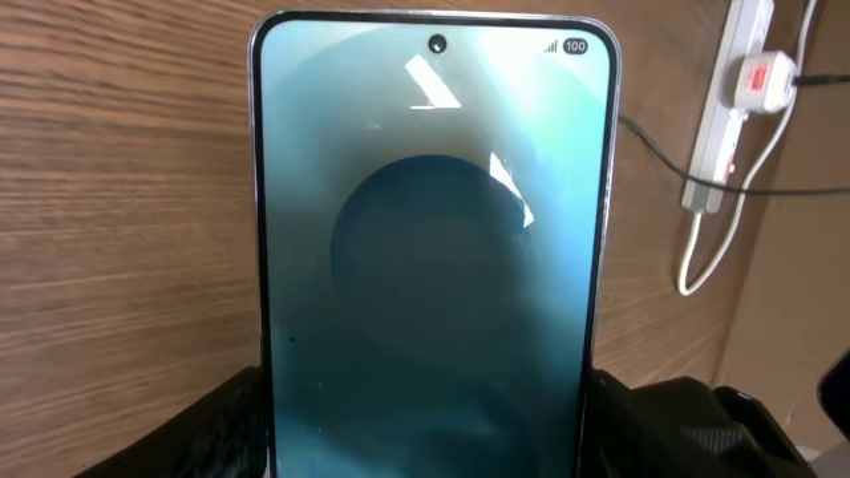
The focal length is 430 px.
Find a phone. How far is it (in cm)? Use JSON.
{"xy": [434, 113], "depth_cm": 7.7}
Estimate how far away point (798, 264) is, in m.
0.693
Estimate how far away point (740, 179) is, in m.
0.561
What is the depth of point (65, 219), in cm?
11.9
